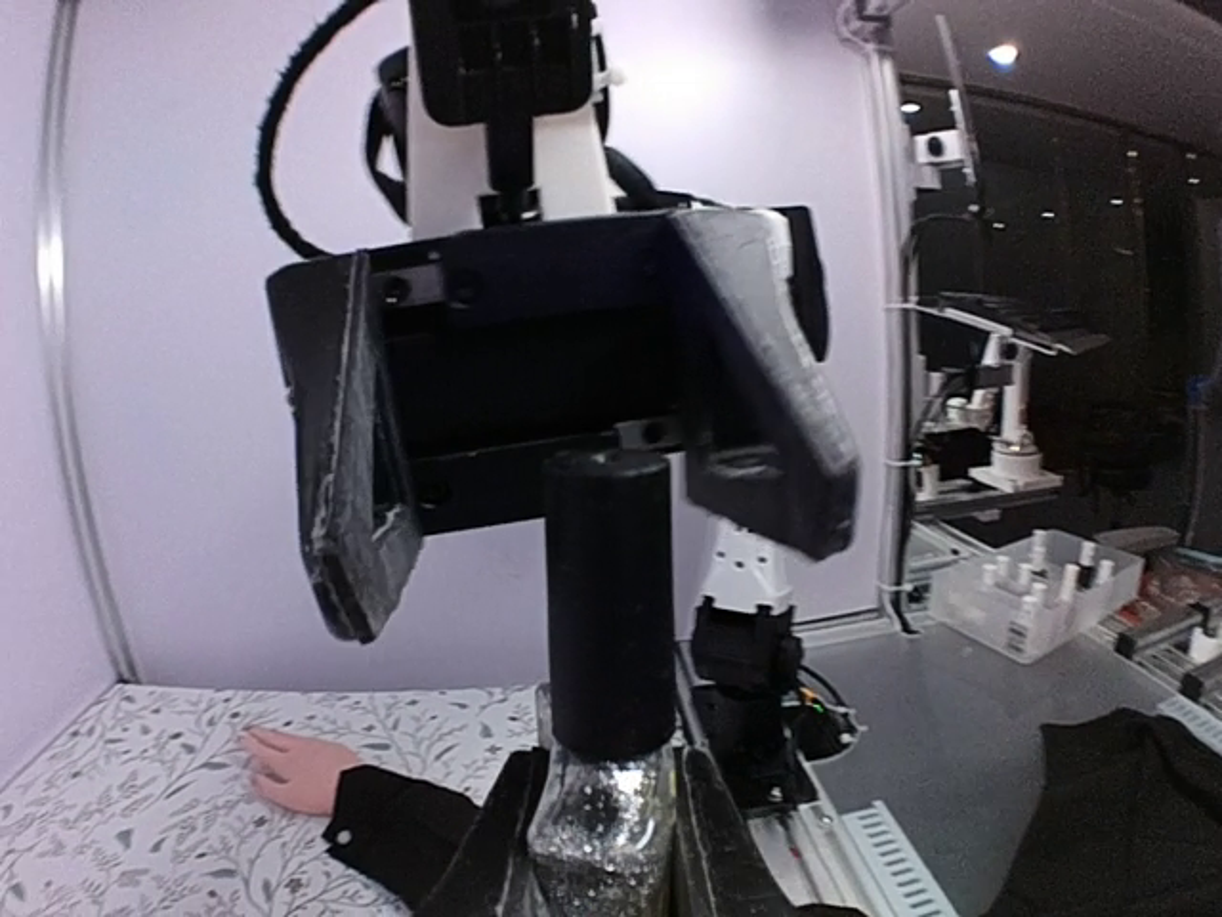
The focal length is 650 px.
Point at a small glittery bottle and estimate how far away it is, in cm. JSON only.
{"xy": [600, 831], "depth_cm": 6.7}
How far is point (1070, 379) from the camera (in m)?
3.075
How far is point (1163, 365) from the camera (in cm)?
307.6
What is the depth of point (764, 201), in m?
0.664
